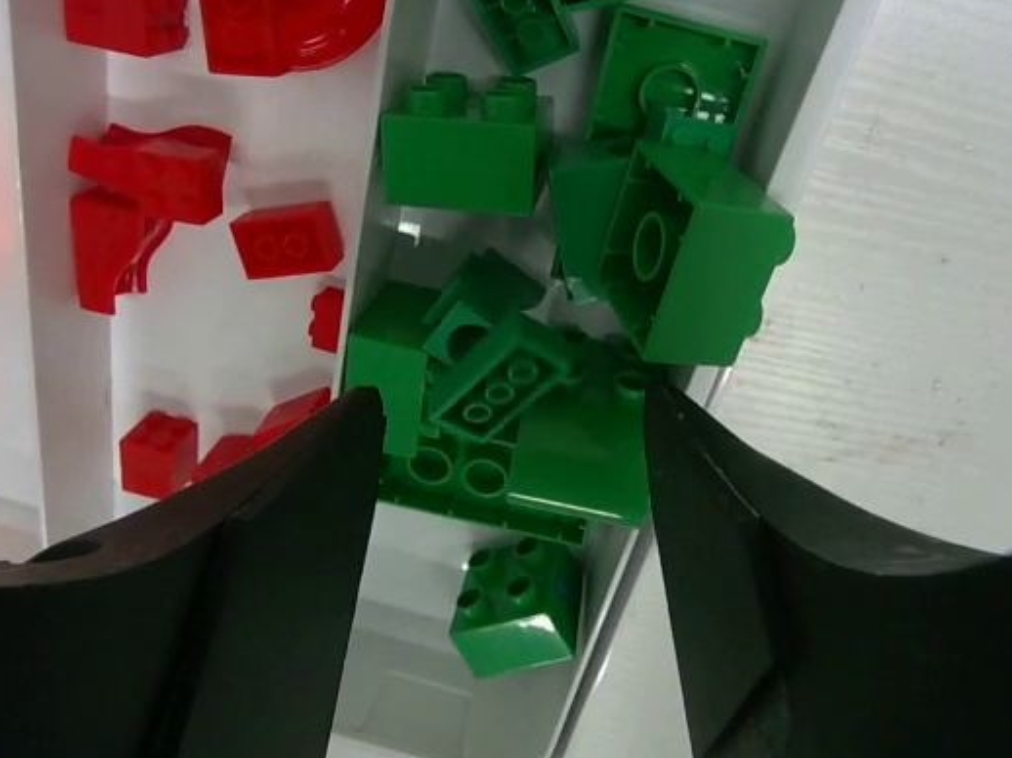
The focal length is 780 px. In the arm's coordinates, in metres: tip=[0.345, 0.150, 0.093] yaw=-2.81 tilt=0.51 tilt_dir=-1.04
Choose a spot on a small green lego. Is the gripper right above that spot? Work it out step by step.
Small green lego: pixel (516, 618)
Where the gripper would land: (528, 347)
Gap right in the image ≈ -0.006 m
Gap up in the image ≈ -0.086 m
Image right, in the arm's axes = (cos(yaw), sin(yaw)) = (cos(-2.81), sin(-2.81)) = (-0.946, -0.326)
Image up, in the arm's axes = (-sin(yaw), cos(yaw)) = (0.326, -0.946)
Move = gap right × image right + gap up × image up = -0.006 × (-0.946, -0.326) + (-0.086) × (0.326, -0.946) = (-0.022, 0.083) m
Goal = tip + move = (0.345, 0.150) + (-0.022, 0.083) = (0.323, 0.233) m
Distance to move = √((-0.022)² + 0.083²) = 0.086 m
Lined up (within 0.02 m)? 0.086 ≥ 0.02, so no
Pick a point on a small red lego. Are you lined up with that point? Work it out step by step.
Small red lego: pixel (116, 10)
Where the gripper would land: (528, 347)
Gap right in the image ≈ -0.093 m
Gap up in the image ≈ 0.072 m
Image right, in the arm's axes = (cos(yaw), sin(yaw)) = (cos(-2.81), sin(-2.81)) = (-0.946, -0.326)
Image up, in the arm's axes = (-sin(yaw), cos(yaw)) = (0.326, -0.946)
Move = gap right × image right + gap up × image up = -0.093 × (-0.946, -0.326) + 0.072 × (0.326, -0.946) = (0.111, -0.038) m
Goal = tip + move = (0.345, 0.150) + (0.111, -0.038) = (0.456, 0.112) m
Distance to move = √(0.111² + (-0.038)²) = 0.117 m
Lined up (within 0.02 m)? 0.117 ≥ 0.02, so no
